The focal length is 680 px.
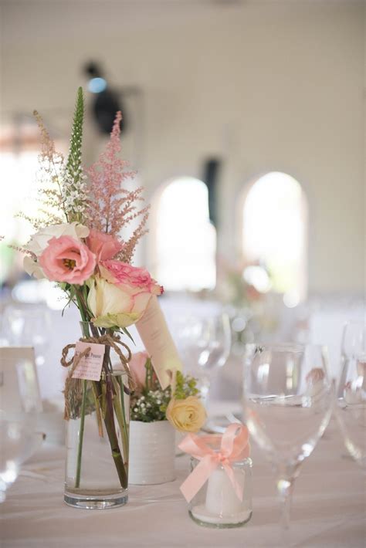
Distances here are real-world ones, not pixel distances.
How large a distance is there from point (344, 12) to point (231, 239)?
3.15 m

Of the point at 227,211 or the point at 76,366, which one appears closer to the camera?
the point at 76,366

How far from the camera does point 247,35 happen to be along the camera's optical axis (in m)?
8.65

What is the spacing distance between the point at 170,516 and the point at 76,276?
1.02ft

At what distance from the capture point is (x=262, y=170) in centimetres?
859

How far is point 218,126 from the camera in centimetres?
869

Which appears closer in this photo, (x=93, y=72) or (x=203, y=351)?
(x=203, y=351)

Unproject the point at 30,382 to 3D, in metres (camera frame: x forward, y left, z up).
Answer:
(0.88, 0.20, -0.14)

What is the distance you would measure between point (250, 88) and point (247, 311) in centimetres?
595

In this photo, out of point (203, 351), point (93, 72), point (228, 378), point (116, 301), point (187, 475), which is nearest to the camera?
point (116, 301)

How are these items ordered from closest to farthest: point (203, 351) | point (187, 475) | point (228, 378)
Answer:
point (187, 475) < point (203, 351) < point (228, 378)

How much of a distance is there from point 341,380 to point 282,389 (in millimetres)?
219

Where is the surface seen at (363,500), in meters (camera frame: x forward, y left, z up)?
(0.89, -0.24, -0.30)

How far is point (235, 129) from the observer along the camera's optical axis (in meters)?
8.63

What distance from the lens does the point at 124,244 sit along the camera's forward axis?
0.87 metres

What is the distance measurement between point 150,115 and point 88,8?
152 cm

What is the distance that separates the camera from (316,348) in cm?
74

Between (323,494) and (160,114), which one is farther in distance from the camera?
(160,114)

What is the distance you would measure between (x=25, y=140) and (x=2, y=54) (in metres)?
1.23

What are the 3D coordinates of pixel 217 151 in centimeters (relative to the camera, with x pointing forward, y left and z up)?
(870, -44, 157)

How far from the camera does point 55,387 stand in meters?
1.49

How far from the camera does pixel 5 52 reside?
9469mm

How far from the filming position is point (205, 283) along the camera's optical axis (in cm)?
910
